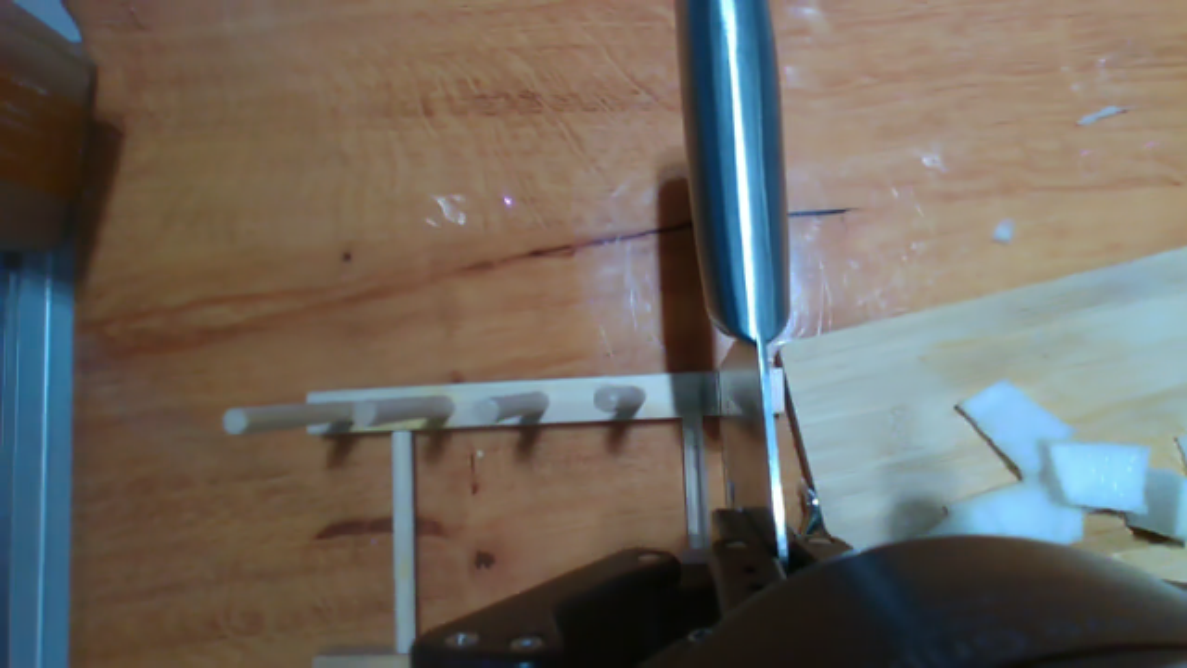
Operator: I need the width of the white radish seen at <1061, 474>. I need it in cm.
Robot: 2.5 centimeters
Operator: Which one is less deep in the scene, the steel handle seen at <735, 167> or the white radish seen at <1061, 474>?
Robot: The steel handle
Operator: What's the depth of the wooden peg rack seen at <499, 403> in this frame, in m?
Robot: 0.367 meters
